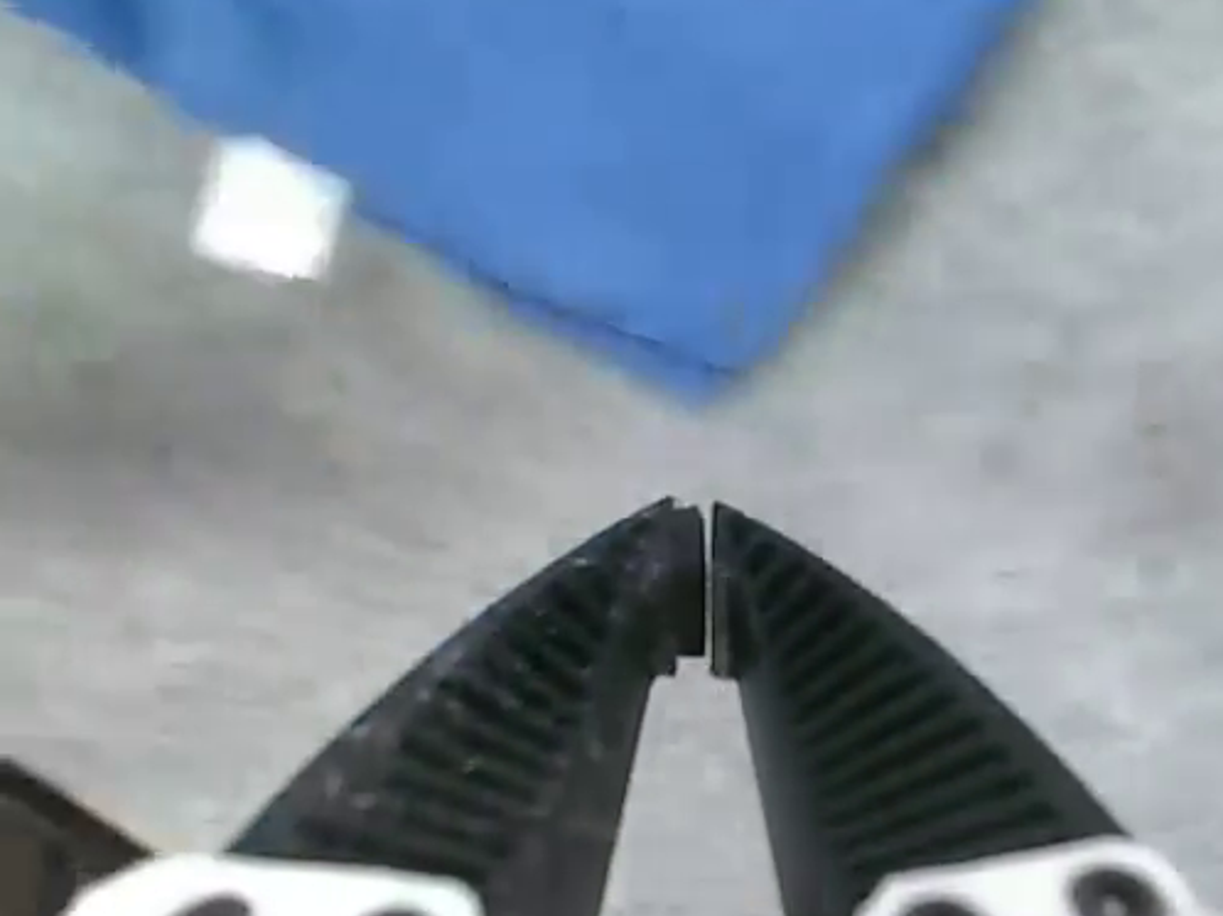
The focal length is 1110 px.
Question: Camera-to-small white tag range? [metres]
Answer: 0.182 meters

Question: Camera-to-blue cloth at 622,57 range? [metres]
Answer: 0.169 meters

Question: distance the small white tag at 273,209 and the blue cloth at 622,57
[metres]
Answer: 0.064 meters

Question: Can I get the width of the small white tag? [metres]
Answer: 0.022 meters

